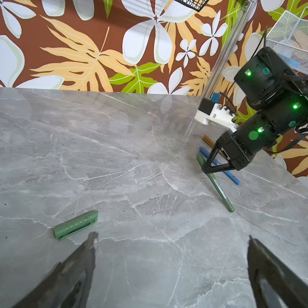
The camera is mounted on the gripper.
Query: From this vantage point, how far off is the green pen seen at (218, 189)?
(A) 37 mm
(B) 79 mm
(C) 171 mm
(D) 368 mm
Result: D
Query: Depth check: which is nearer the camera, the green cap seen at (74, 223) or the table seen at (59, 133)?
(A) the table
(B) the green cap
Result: B
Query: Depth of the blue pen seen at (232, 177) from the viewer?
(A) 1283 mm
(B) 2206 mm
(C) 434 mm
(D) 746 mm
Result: C
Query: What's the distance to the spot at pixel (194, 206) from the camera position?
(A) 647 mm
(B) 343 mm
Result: B
